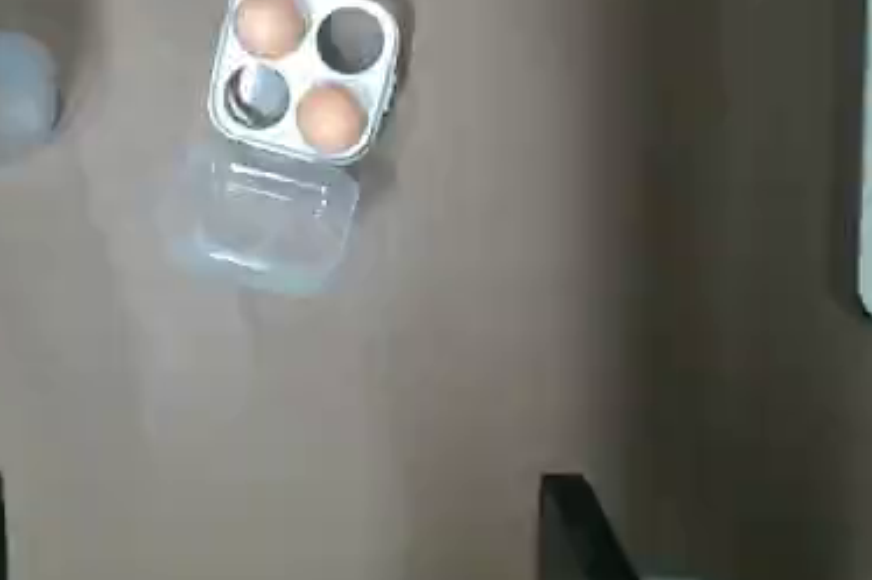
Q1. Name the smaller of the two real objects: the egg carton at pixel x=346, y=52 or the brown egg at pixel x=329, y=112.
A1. brown egg

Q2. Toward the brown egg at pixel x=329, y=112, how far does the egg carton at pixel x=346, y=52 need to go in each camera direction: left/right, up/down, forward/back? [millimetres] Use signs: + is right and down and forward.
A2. -10, +40, -22

